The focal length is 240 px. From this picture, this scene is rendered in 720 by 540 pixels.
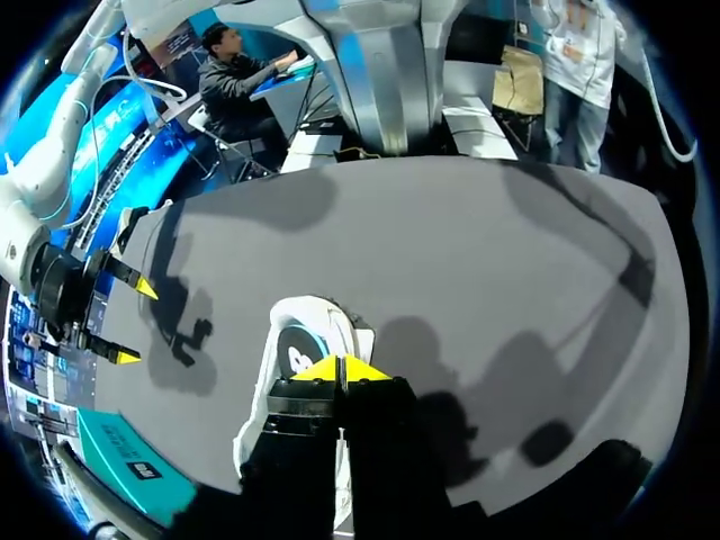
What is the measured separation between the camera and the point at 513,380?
0.669 ft

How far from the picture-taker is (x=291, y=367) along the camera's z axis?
0.653 feet

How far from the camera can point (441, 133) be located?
27.14 inches

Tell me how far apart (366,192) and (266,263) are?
189 mm

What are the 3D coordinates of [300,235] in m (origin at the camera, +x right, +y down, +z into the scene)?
(-0.077, -0.051, 0.353)

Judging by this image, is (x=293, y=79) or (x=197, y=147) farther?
(x=197, y=147)

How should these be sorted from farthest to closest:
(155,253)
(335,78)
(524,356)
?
(335,78), (155,253), (524,356)

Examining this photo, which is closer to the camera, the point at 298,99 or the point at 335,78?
the point at 335,78

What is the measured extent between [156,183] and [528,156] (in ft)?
10.82

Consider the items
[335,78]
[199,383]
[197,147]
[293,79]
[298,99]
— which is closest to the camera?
[199,383]

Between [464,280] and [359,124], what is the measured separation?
2.051 feet

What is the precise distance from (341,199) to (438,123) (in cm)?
54.3

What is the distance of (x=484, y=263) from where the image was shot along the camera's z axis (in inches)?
10.59

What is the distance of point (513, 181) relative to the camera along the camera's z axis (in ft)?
1.00

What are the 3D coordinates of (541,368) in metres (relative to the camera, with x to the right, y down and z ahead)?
(0.226, 0.118, 0.197)

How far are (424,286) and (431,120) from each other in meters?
0.60

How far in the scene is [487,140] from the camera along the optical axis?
2.090 feet

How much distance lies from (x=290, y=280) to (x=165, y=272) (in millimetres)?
341

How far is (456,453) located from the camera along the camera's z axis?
0.19 meters

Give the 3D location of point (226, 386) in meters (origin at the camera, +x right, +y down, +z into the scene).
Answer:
(-0.180, 0.169, 0.278)

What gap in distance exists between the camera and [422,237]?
0.30 m

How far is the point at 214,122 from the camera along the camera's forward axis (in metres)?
1.08

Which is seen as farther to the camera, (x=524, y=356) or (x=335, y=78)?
(x=335, y=78)
